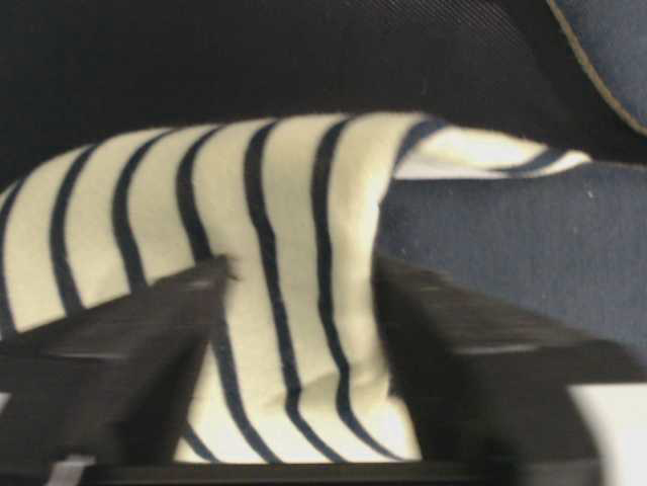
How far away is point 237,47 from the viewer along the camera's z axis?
0.20m

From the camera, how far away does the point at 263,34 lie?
0.20m

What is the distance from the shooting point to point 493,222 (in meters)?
0.20

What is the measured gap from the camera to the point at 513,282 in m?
0.20

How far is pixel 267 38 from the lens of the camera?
0.20 meters

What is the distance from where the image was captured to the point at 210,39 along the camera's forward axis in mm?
204

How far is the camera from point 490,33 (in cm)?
19.8

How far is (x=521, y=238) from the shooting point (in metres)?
0.20

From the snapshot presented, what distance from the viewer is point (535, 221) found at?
195mm
